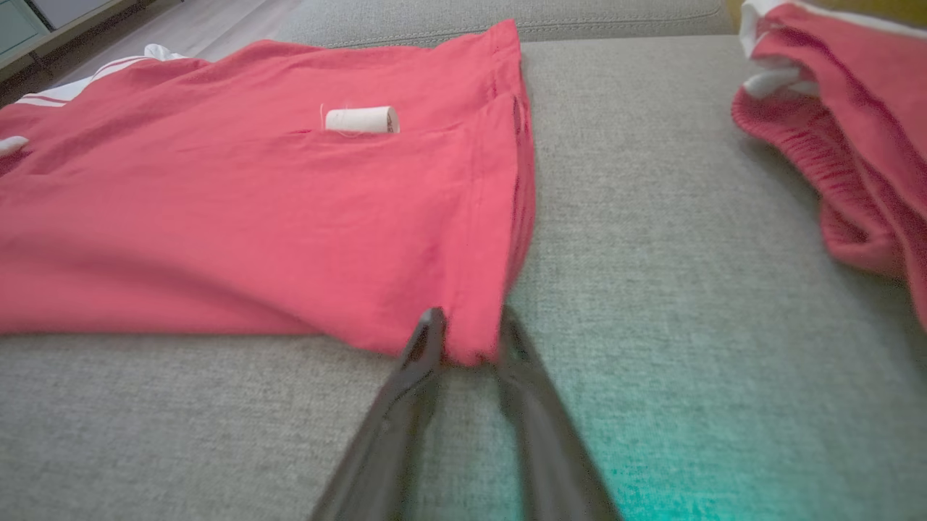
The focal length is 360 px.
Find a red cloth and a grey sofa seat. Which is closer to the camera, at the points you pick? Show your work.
Red cloth: pixel (204, 218), depth: about 12.6 cm
Grey sofa seat: pixel (349, 22), depth: about 38.2 cm
Compare the depths: 12.6 < 38.2
Answer: red cloth
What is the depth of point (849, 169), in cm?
9.6
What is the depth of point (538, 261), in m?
0.111
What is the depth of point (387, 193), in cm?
12.5
